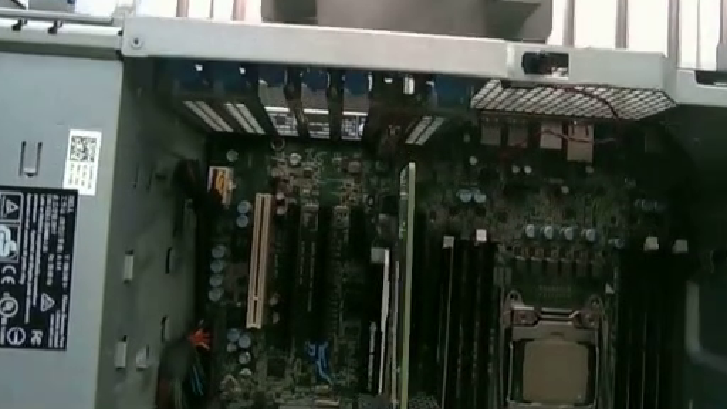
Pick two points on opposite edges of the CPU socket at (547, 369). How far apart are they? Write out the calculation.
Physical size ≈ 6.7 cm
Edges: (500, 368), (601, 371)
Size in pixels = √((601 - 500)² + (371 - 368)²) = 101 px
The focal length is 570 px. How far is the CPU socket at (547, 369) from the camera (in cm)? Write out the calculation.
Distance = focal length · physical size / size in pixels = 570 · 6.7 / 101 = 37.8 cm
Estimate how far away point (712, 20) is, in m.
0.413
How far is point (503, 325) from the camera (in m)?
0.373
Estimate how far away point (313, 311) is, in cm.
37.0
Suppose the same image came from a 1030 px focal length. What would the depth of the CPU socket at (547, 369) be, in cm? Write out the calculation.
Distance = focal length · physical size / size in pixels = 1030 · 6.7 / 101 = 68.3 cm
